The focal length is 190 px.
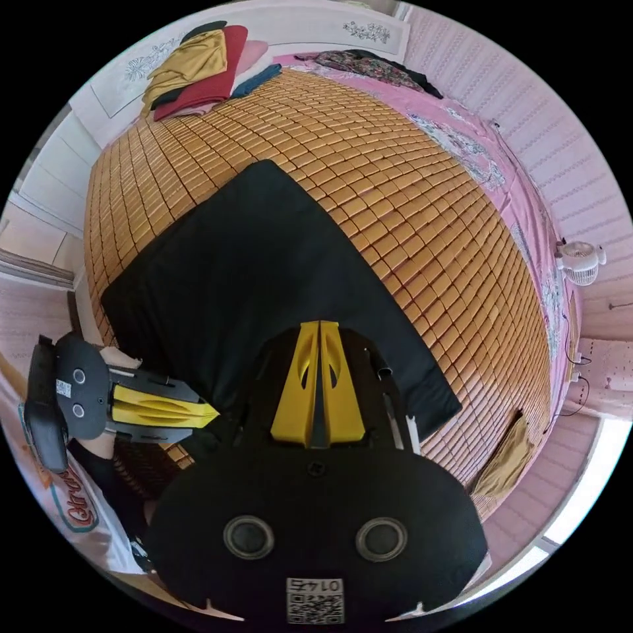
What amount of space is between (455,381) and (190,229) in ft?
1.396

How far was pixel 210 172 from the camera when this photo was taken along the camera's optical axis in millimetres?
196

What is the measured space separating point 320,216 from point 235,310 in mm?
150

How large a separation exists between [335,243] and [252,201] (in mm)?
121

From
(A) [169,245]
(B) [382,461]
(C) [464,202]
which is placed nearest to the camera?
(B) [382,461]

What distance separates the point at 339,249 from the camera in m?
0.205

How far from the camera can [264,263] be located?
7.73 inches

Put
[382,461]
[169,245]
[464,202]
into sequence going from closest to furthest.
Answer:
1. [382,461]
2. [169,245]
3. [464,202]

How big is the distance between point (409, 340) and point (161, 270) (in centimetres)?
33.0

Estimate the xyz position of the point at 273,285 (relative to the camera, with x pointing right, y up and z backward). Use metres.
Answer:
(-0.049, 0.042, -0.197)

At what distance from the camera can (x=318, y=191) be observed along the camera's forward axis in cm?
21.1

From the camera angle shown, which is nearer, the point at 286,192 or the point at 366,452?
the point at 366,452

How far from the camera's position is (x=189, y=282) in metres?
0.189

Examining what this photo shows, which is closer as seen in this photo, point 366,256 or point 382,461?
point 382,461

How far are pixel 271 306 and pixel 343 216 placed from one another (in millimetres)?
145

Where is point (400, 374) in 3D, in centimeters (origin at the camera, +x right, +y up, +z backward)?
(10.0, -6.2, -20.8)

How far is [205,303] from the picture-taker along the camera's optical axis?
0.624 feet

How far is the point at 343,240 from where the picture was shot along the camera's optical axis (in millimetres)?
206

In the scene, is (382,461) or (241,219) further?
(241,219)

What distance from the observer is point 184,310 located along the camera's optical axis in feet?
0.616

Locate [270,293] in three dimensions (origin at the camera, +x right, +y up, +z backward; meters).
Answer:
(-0.052, 0.033, -0.196)

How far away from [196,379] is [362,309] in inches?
8.34

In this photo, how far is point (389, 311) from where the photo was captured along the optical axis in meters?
0.210
